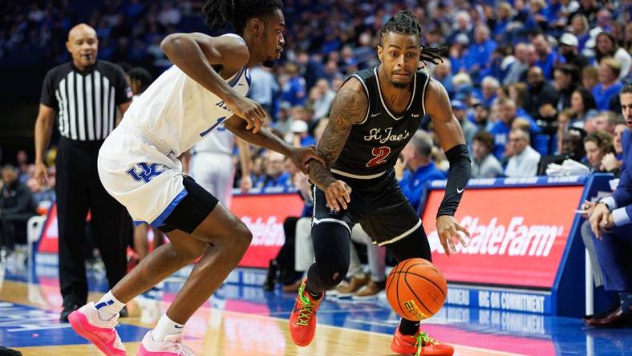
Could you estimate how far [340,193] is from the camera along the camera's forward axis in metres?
4.70

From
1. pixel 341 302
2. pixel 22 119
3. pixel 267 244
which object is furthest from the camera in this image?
pixel 22 119

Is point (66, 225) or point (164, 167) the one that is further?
point (66, 225)

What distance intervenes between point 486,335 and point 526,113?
19.0ft

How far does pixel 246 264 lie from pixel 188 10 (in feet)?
49.7

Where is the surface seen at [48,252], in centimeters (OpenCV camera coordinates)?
(-482, 135, 1527)

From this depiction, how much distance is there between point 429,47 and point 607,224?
222 centimetres

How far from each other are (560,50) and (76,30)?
783 centimetres

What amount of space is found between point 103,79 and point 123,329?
2.18 meters

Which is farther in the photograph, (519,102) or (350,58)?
(350,58)

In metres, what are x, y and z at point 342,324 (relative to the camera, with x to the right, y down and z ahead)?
(0.22, 1.20, 6.94)

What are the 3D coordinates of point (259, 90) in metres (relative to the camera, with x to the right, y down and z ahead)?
(-1.16, -1.79, 17.30)

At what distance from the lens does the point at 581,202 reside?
7430 mm

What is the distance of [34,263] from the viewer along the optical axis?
15656mm

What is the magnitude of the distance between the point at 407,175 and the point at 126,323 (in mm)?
3709

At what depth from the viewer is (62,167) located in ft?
23.2

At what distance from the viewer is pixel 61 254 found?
718cm

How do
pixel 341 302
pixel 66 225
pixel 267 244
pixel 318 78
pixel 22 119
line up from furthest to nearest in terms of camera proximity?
pixel 22 119 > pixel 318 78 > pixel 267 244 > pixel 341 302 > pixel 66 225

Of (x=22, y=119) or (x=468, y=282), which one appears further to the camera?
(x=22, y=119)

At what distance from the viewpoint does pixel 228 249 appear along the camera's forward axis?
4387mm

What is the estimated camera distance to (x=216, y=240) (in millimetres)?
4406

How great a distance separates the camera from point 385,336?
6.18 metres

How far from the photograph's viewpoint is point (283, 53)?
77.1 ft
